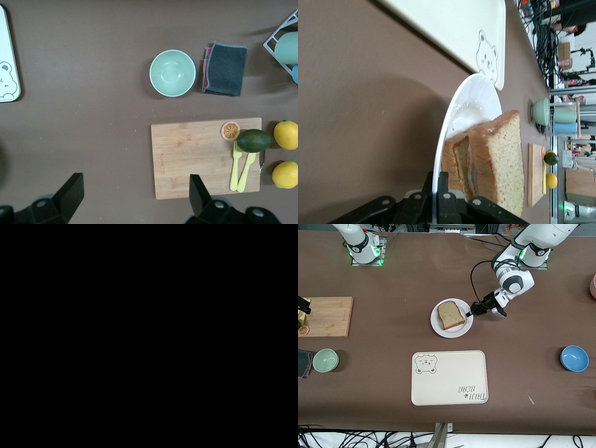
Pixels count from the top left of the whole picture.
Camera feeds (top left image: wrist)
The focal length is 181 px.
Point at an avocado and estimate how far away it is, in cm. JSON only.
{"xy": [254, 140], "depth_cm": 47.8}
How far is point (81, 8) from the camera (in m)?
0.490
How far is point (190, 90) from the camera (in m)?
0.528
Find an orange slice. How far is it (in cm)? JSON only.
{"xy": [231, 131], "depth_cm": 53.1}
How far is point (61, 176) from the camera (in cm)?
55.9
